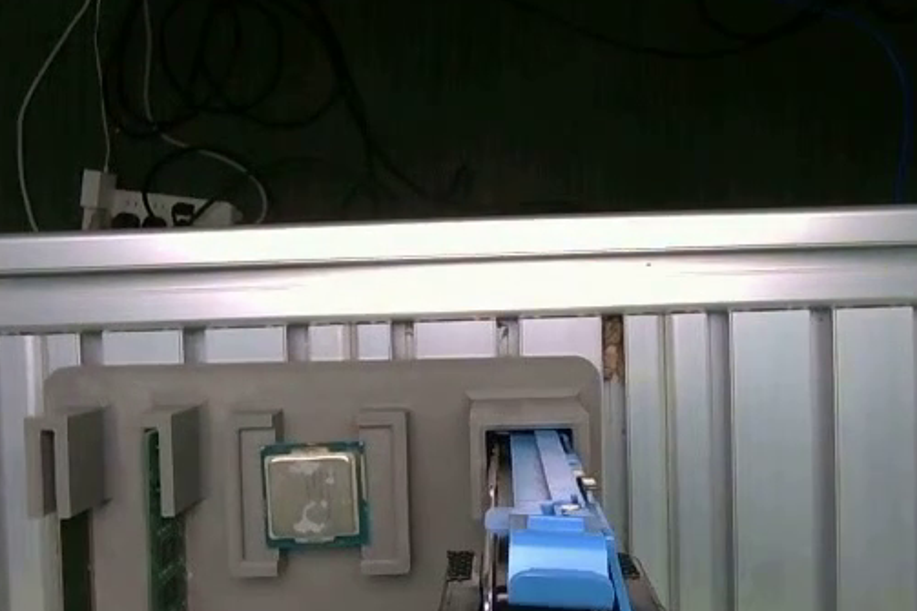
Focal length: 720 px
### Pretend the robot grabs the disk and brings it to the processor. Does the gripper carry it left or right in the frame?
left

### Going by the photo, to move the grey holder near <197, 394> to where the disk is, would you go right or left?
right

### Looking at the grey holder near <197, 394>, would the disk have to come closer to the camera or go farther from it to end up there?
farther

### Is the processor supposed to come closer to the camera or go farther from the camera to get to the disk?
closer

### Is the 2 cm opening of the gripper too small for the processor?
yep

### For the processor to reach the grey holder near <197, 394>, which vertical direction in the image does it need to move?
up

